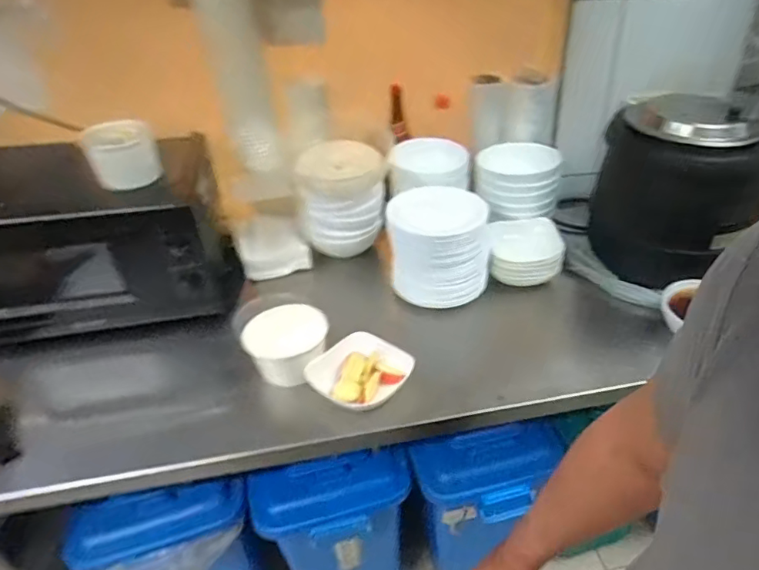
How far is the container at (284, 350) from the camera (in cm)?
98.0
